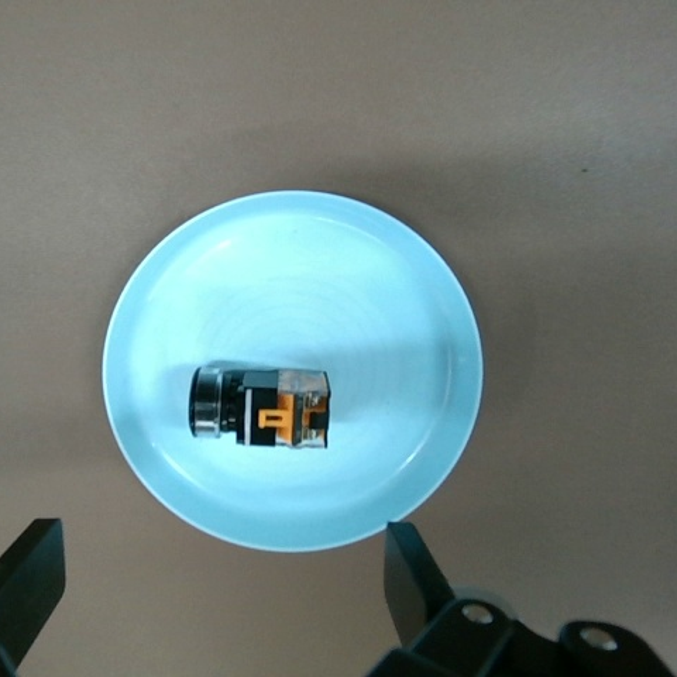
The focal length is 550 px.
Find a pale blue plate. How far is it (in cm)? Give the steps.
Pixel: (425, 295)
Edges: (106, 408), (478, 334)
Apparent size = sqrt((478 - 106)^2 + (408 - 334)^2) = 379 px
Actual size ≈ 18.6 cm
Depth = focal length * actual size / apparent size = 550 * 18.6 / 379 = 27.0 cm
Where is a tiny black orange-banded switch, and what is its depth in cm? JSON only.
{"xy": [264, 408], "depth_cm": 25.3}
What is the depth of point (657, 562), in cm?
30.9
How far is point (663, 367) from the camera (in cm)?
28.1
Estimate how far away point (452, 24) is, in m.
0.244
